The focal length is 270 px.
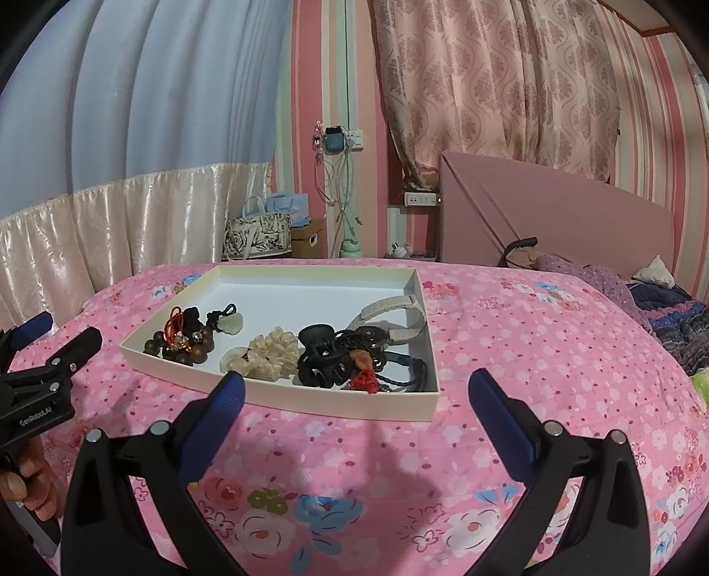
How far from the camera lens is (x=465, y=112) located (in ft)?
3.17

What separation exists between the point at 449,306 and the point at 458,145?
3.380ft

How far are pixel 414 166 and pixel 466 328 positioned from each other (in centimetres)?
100.9

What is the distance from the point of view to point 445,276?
16.61 inches

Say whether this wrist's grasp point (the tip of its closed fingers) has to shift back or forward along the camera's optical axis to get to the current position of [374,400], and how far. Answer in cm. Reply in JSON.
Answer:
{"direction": "forward", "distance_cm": 5.3}

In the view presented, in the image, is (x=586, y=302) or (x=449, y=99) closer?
(x=586, y=302)

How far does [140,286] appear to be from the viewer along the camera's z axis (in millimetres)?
422

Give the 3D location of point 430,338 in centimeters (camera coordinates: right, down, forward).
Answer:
(6.7, 4.1, 23.4)

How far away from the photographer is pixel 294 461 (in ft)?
0.52

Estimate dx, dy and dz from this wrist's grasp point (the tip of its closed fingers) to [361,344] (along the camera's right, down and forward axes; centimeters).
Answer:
(0.5, 1.0, 10.7)

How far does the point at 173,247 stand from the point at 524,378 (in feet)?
2.74

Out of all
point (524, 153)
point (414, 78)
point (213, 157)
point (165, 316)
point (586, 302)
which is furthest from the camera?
point (524, 153)

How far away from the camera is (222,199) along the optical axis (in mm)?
709

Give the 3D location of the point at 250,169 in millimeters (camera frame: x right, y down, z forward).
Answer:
(-470, -551, 1081)

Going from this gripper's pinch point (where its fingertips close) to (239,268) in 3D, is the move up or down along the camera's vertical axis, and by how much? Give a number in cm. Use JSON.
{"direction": "up", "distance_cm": 7.5}

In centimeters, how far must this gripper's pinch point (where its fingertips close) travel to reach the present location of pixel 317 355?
8.6

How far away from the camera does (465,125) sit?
99.9 centimetres

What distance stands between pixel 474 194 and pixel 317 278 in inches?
37.06

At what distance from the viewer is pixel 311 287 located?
0.41 m

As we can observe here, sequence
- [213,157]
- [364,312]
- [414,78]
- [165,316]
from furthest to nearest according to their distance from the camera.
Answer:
[414,78] → [213,157] → [165,316] → [364,312]

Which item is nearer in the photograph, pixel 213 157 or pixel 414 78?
pixel 213 157

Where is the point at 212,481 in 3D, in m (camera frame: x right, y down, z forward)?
(-0.097, 0.130, 0.133)

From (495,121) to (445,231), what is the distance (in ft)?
1.97

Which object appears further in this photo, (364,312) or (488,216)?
(488,216)

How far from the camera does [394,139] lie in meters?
1.05

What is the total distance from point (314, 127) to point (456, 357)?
3.942ft

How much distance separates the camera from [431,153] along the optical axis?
3.492 ft
